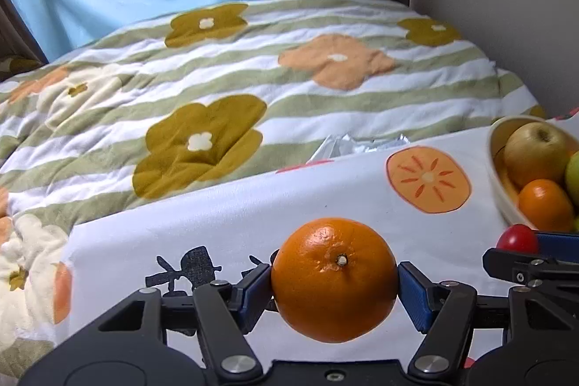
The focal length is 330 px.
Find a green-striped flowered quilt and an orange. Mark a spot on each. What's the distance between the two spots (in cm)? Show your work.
Green-striped flowered quilt: pixel (169, 106), depth ≈ 64.2 cm
Orange: pixel (335, 272), depth ≈ 12.6 cm
Gap across the image ≈ 43.4 cm
Depth gap = 64.2 - 12.6 = 51.6 cm
Total distance = sqrt(gap across the image^2 + depth gap^2) = sqrt(43.4^2 + 51.6^2) = 67.4 cm
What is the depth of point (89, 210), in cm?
46.5
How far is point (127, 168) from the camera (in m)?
0.535
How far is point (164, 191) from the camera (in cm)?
50.6
